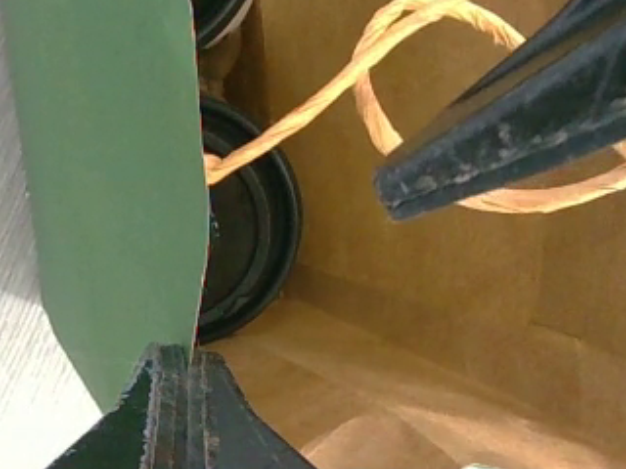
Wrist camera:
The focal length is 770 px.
Q: For my depth test, please say which of point [491, 2] and point [343, 440] is the farther object.
A: It's point [491, 2].
Q: How far from the camera would you say point [349, 217] is?
A: I'd say 11.6 inches.
Q: What distance separates point [566, 380] from point [231, 415]?
A: Around 5.0 inches, point to point.
